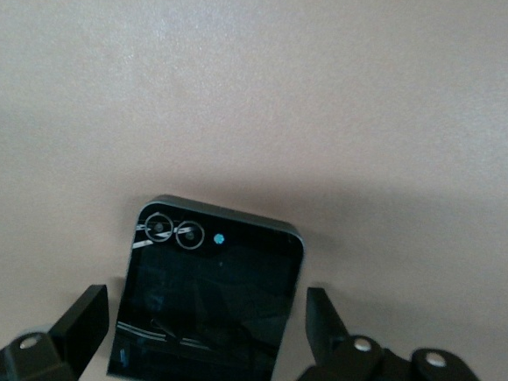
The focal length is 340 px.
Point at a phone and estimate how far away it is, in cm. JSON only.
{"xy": [208, 297], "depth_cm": 14.1}
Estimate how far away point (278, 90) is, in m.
0.145
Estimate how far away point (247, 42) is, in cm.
14.4
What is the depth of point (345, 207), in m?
0.150
